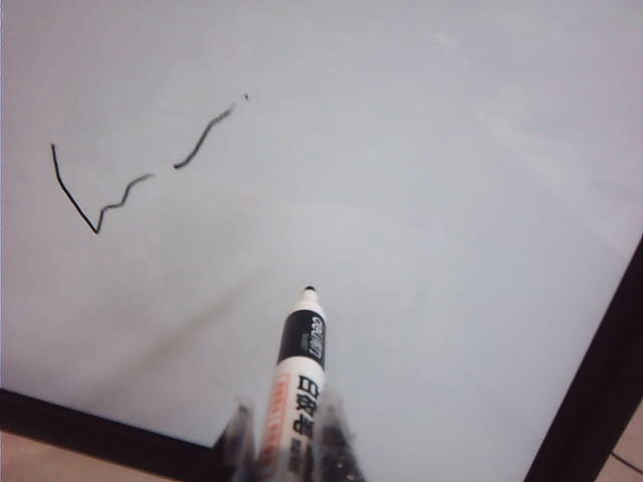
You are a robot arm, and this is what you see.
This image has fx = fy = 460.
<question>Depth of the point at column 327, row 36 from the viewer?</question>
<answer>248 mm</answer>
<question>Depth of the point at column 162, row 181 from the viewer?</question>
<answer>298 mm</answer>
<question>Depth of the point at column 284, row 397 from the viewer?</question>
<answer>111 mm</answer>
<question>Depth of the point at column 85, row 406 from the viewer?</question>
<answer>391 mm</answer>
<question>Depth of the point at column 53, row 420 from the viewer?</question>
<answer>392 mm</answer>
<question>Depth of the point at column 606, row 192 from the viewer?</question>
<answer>253 mm</answer>
